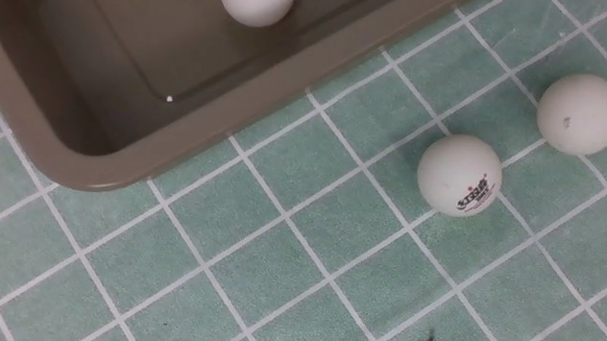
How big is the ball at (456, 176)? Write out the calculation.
Physical span ≈ 3.9 cm
Edge pixels: (418, 176), (501, 176)
Span in the image = 501 − 418 = 83 px
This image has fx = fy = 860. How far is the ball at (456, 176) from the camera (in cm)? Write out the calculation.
Depth = focal length × physical span ÷ span in the image = 860 × 3.9 ÷ 83 = 40.4 cm
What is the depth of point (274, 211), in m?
0.438
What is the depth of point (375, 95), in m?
0.460
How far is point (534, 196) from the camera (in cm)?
43.8
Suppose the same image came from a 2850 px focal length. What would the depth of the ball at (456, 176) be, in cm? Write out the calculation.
Depth = focal length × physical span ÷ span in the image = 2850 × 3.9 ÷ 83 = 133.9 cm
